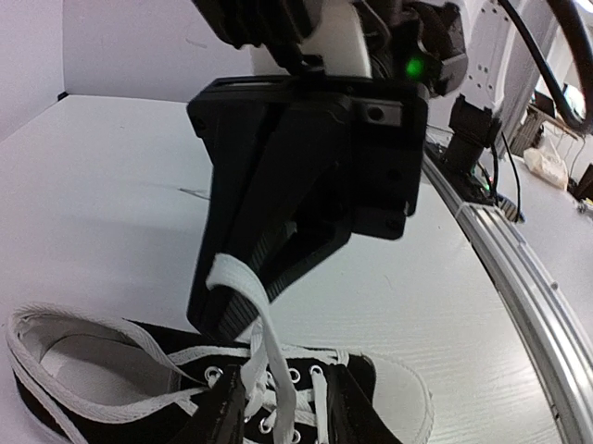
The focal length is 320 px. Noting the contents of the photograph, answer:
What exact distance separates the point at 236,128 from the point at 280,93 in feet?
0.071

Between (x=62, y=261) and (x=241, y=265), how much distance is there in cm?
23.2

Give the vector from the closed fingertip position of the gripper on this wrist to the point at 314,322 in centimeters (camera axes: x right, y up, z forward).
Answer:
(2.2, -3.1, 14.6)

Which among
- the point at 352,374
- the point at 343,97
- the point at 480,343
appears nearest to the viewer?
the point at 343,97

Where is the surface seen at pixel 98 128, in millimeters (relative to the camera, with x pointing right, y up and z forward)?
(-296, 139, 422)

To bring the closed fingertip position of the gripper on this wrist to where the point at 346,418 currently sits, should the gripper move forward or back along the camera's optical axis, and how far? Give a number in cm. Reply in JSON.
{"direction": "back", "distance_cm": 2.9}

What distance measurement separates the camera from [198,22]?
1.651ft

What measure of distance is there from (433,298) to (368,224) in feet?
0.647

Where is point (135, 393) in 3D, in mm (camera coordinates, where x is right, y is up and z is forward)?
(-81, -94, 136)

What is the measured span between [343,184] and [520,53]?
2.500ft

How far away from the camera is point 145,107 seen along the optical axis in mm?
510

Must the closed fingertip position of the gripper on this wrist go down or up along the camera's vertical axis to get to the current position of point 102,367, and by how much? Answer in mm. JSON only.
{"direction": "down", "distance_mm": 31}

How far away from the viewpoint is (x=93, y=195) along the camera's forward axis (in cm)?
30.1

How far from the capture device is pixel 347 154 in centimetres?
11.0

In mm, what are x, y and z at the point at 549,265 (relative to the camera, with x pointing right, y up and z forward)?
(393, -74, 356)

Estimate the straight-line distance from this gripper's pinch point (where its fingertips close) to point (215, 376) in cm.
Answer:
4.9

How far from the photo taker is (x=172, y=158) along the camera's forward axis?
1.269 ft

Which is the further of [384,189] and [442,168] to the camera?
[442,168]

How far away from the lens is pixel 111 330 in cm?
12.5

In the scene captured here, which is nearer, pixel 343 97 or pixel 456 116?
pixel 343 97

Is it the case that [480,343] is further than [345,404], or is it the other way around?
[480,343]

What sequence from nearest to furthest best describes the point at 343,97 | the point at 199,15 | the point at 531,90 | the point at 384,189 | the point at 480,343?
the point at 343,97
the point at 384,189
the point at 480,343
the point at 199,15
the point at 531,90

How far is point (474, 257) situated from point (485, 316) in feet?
0.323

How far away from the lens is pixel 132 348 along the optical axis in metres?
0.150

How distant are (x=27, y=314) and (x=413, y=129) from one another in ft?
0.594

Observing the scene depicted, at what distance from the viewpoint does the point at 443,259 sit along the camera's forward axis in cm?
33.5

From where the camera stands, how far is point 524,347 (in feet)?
0.804
